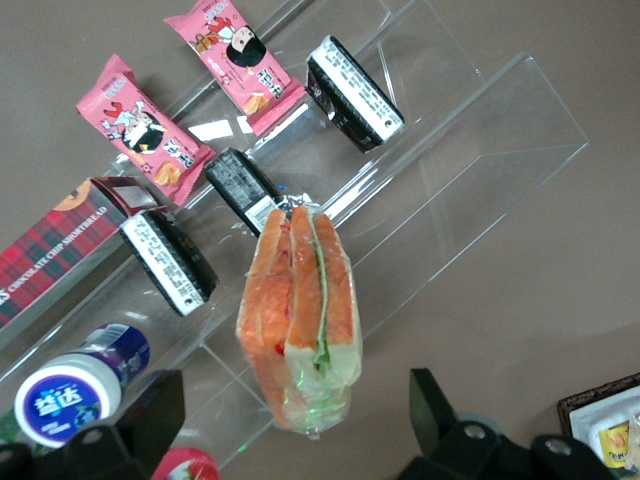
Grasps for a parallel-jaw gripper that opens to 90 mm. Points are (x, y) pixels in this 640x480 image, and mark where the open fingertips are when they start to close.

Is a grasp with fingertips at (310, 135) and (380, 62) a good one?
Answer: Yes

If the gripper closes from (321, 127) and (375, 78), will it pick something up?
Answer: Yes

